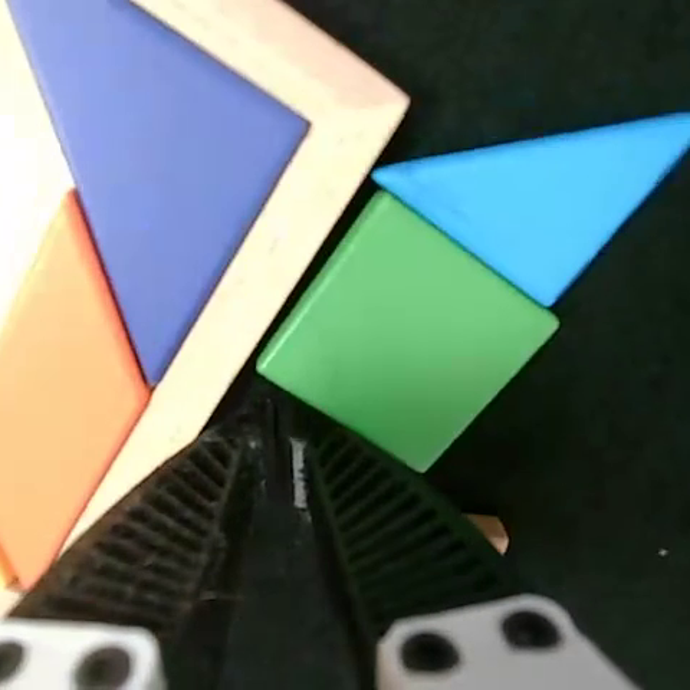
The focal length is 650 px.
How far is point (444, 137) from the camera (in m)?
0.102
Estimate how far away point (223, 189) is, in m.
0.101
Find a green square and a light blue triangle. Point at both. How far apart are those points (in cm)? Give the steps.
Green square: at (408, 331), depth: about 11.0 cm
Light blue triangle: at (545, 194), depth: about 10.1 cm
Offset in the image plane: about 2.9 cm
Depth offset = 11.0 - 10.1 = 0.9 cm
Total distance = sqrt(offset in the image plane^2 + depth offset^2) = sqrt(2.9^2 + 0.9^2) = 3.0 cm
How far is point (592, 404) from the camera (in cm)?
12.0
